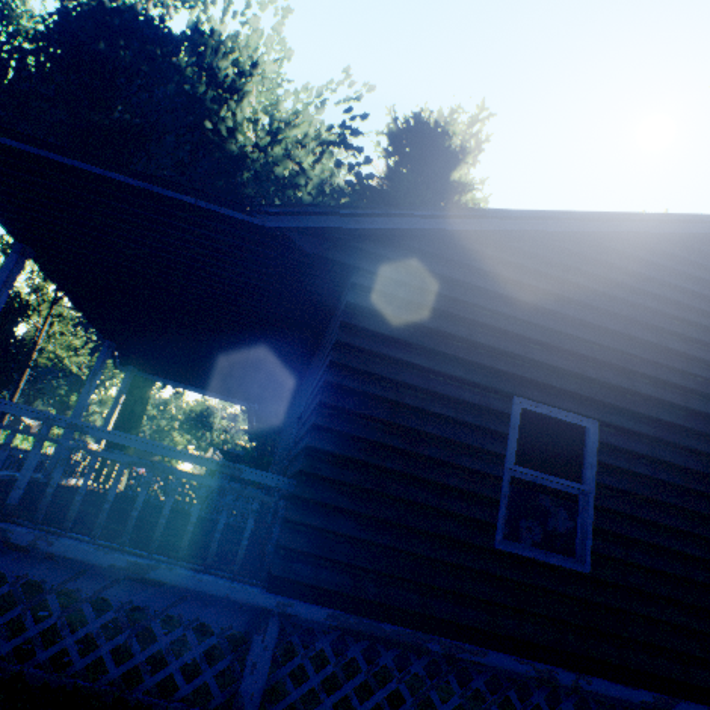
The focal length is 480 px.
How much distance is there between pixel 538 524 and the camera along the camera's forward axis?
15.6 m

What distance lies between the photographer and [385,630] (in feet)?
14.6

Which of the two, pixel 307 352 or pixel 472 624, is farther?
pixel 307 352

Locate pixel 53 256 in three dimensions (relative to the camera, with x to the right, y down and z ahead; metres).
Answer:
(-4.77, -1.58, 7.41)

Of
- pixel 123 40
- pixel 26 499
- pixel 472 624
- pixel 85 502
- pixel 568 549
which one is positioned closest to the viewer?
pixel 472 624

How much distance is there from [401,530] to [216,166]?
21144 millimetres

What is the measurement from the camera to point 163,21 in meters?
22.2

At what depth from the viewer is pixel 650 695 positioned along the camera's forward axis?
15.7 feet

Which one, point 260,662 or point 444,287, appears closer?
point 260,662

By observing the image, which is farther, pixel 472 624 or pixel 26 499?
pixel 26 499

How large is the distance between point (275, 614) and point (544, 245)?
5138mm

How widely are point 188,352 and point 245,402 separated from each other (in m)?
4.43

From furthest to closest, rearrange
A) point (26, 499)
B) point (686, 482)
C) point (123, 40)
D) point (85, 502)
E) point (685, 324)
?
point (123, 40) > point (85, 502) > point (26, 499) > point (685, 324) > point (686, 482)

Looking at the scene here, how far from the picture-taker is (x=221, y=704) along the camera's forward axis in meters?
4.23

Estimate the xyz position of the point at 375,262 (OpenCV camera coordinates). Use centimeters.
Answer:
(23, -109, 559)

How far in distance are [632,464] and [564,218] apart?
2867 mm

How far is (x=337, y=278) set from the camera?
19.2 ft

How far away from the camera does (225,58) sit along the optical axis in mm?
24048

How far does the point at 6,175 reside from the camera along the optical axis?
17.7 feet

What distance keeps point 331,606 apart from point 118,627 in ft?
10.2

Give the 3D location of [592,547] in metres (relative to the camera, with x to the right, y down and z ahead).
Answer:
(2.45, 1.98, 5.19)

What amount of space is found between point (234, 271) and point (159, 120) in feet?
64.5

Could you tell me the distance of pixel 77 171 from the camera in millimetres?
4709
